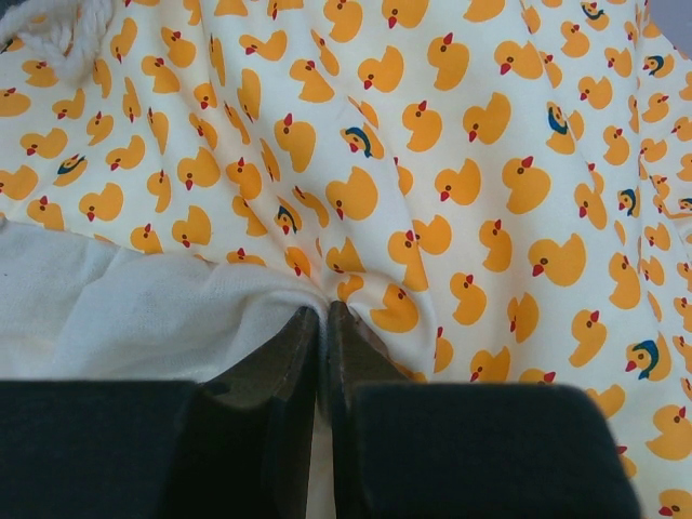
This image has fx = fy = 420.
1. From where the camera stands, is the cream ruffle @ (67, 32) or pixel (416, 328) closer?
pixel (416, 328)
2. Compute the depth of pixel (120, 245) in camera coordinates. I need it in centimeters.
16.0
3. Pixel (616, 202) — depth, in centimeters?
17.6
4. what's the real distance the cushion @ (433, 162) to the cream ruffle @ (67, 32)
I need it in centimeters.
16.1
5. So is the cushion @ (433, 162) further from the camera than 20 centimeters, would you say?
no
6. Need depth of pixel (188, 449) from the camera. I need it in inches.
1.3
